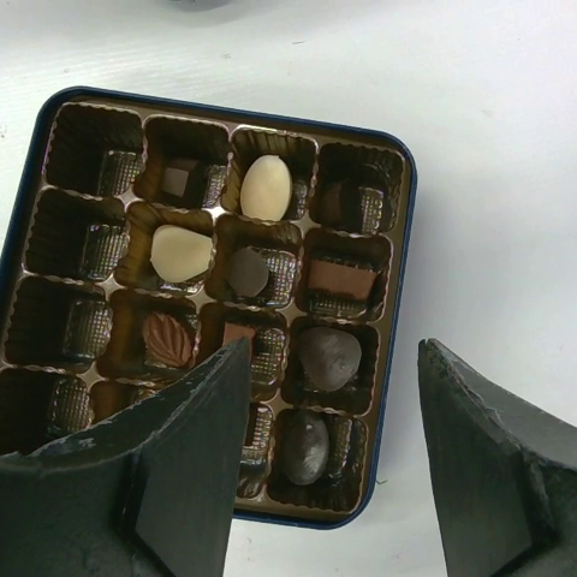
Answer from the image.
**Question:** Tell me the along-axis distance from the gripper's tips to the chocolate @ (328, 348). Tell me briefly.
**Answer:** Close to 2.4 inches.

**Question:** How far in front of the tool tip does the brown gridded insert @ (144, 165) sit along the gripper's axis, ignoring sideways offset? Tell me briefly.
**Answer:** Something like 5.0 inches.

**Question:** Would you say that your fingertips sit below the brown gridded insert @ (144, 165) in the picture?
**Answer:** Yes.

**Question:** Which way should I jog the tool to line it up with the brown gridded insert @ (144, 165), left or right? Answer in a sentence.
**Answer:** It's left for the brown gridded insert @ (144, 165).

